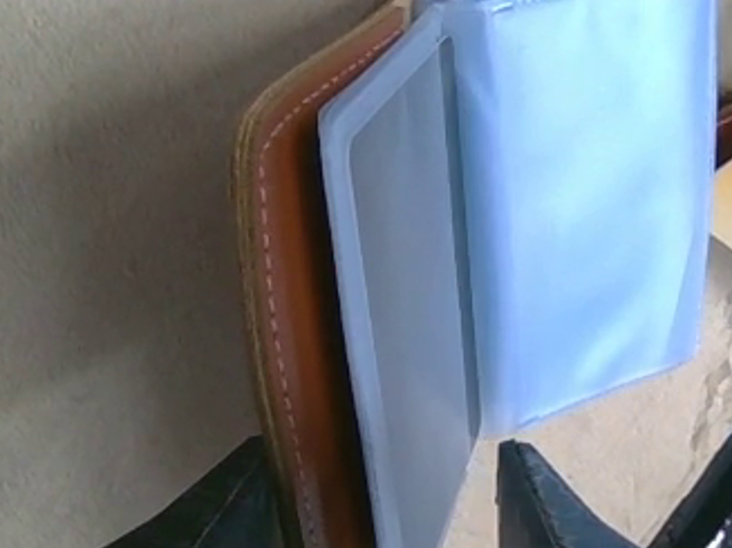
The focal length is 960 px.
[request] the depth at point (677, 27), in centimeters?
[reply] 18.5 centimeters
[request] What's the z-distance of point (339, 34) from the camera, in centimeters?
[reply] 17.2 centimeters
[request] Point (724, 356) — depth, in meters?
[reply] 0.279 meters
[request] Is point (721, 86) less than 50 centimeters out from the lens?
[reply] yes
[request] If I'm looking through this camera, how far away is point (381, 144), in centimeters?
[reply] 13.4 centimeters
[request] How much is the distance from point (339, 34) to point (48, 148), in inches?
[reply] 2.1 inches
